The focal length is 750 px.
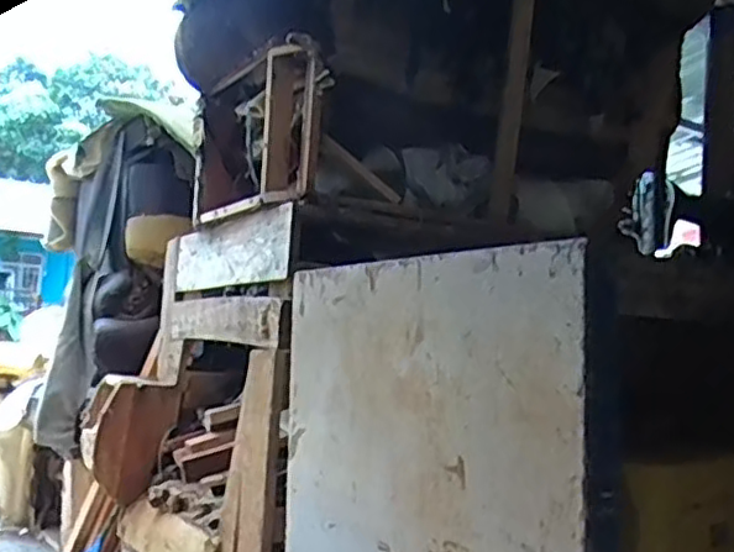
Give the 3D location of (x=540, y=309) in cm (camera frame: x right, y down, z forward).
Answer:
(18.3, 3.5, 79.0)

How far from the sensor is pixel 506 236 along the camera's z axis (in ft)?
5.394

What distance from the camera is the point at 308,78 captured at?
1408 millimetres

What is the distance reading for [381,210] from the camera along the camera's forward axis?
1433mm

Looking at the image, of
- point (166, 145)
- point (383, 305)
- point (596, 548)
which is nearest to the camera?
point (596, 548)

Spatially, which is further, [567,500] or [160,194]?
[160,194]

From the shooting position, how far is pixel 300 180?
1.392m

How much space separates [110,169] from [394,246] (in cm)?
110.8

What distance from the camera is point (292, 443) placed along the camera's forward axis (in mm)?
1195

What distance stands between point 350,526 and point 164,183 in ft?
4.452

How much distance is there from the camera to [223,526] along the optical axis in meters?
1.379

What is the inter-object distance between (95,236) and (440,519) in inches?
63.59

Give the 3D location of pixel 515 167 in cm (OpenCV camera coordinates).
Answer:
(33.6, -24.6, 169.2)

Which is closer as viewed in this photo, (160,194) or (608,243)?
(608,243)

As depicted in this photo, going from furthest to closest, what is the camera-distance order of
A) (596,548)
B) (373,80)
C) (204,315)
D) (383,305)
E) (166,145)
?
(166,145) > (204,315) > (373,80) > (383,305) > (596,548)

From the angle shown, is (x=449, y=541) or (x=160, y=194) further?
(x=160, y=194)

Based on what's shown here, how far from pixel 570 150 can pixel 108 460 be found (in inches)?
51.20

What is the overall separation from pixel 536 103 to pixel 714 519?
105.2 cm

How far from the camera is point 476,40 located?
1.594m

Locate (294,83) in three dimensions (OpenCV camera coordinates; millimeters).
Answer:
(-139, -372, 1445)

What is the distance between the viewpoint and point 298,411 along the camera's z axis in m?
1.181

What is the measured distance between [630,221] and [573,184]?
0.552 metres

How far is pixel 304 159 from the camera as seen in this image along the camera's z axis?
1.404 m
